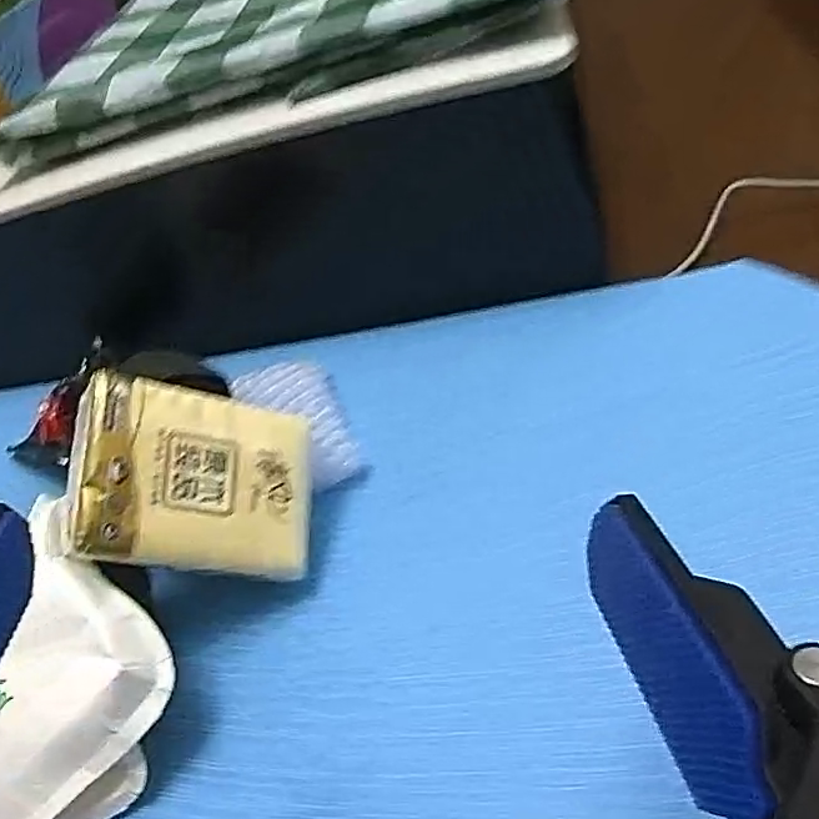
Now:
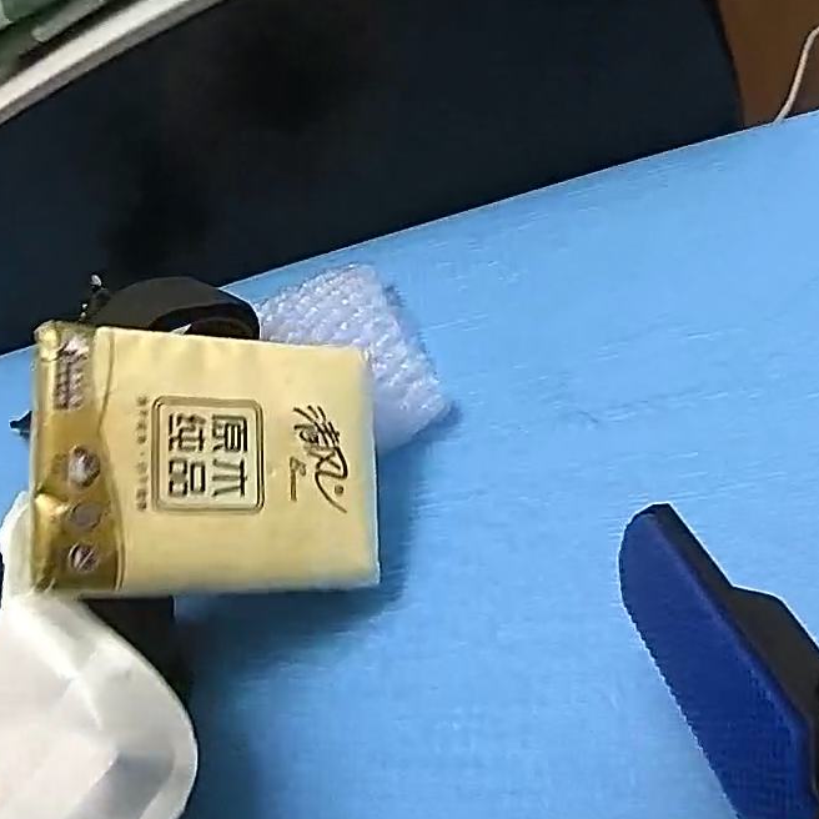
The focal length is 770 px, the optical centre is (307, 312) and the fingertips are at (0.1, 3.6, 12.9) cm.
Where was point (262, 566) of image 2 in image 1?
[229, 554]
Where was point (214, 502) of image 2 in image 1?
[201, 506]
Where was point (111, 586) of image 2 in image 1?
[126, 555]
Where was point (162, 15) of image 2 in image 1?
[186, 155]
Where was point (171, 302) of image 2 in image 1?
[174, 367]
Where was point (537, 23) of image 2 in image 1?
[459, 198]
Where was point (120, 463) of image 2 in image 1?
[142, 472]
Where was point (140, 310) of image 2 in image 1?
[154, 369]
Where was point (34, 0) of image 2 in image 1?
[82, 116]
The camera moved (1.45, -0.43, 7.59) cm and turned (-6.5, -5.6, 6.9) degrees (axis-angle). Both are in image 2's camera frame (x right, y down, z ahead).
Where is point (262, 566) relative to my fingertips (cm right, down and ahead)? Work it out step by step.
In image 1: (229, 554)
Lens distortion: small
Corrected for the turn = (229, 554) rotated by (6.5, 5.6, -6.9) degrees = (329, 463)
Shift in y = 463 - 566 = -103 px
Pixels from centre = 463 - 312 = 151 px
Depth = (focal length · move down - pixels from centre · move ahead) / shift = (770 · (-0.43) - 151 · 7.59) / (-103) = (-331.1 - 1146.09) / (-103) = -1477.19 / (-103) = 14.3 cm
Right of the camera ≈ -0.9 cm
Down from the camera ≈ 4.9 cm
From the fingertips = (right, down, depth) - fingertips = (-0.9, 4.9, 14.3) - (0.1, 3.6, 12.9) = (-1.0, 1.3, 1.4) cm
Is that point where the fingertips would close? maybe
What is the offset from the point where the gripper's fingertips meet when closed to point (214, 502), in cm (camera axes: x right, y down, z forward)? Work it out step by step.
In image 1: (201, 506)
Lens distortion: small
Corrected for the turn = (201, 506) rotated by (6.5, 5.6, -6.9) degrees = (296, 421)
Shift in x = 296 - 214 = 82 px
Pixels from centre = 296 - 307 = -11 px
Depth = (focal length · move right - pixels from centre · move ahead) / shift = (770 · 1.45 - (-11) · 7.59) / 82 = (1116.5 - (-83.49)) / 82 = 1199.99 / 82 = 14.6 cm
Right of the camera = (x - centre x) · depth / focal length = (214 - 307) · 14.6 / 770 = -1.8 cm
Down from the camera = (y - centre y) · depth / focal length = (502 - 312) · 14.6 / 770 = 3.6 cm
From the fingertips = (right, down, depth) - fingertips = (-1.8, 3.6, 14.6) - (0.1, 3.6, 12.9) = (-1.9, 0.0, 1.7) cm
Is that point where the fingertips would close? no
